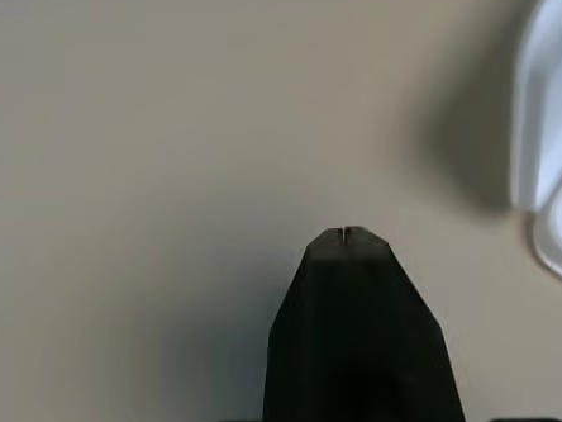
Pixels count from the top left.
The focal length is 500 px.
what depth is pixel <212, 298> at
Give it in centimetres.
18.5 centimetres, roughly.
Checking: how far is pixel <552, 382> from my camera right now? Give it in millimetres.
165 millimetres from the camera.
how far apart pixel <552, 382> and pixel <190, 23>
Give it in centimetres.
That's roughly 21.1 centimetres.
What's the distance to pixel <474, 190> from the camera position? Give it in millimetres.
Roughly 195 millimetres from the viewpoint.
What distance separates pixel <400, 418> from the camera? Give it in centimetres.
The depth is 6.7 centimetres.
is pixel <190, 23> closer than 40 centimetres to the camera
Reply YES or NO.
YES
